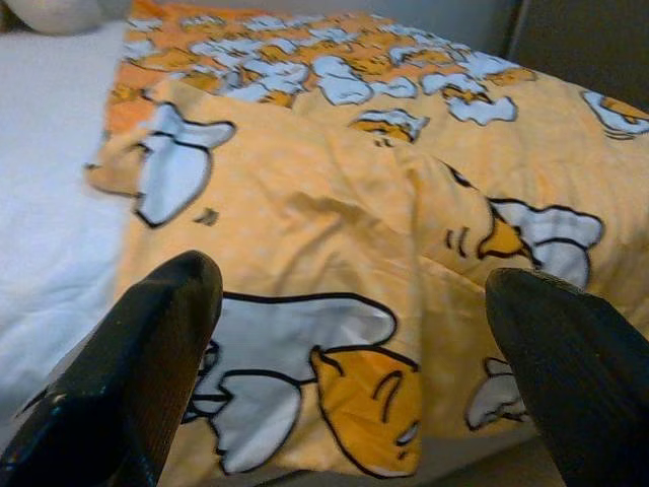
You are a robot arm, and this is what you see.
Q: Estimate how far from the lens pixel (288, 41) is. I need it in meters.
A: 0.979 m
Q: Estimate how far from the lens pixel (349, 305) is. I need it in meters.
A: 0.383 m
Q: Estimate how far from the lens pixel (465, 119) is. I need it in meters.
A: 0.594 m
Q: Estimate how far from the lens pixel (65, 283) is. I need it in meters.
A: 0.364 m
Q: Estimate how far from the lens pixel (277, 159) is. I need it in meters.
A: 0.418 m
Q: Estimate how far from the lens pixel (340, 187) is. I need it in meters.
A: 0.397 m
